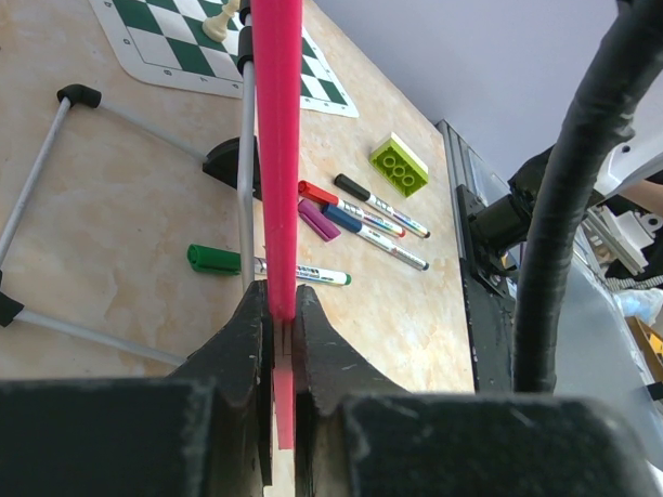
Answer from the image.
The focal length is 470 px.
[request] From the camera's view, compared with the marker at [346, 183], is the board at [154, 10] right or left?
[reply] left
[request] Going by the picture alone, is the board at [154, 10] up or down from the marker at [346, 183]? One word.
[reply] up
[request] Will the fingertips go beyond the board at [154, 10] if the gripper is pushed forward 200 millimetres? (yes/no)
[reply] no
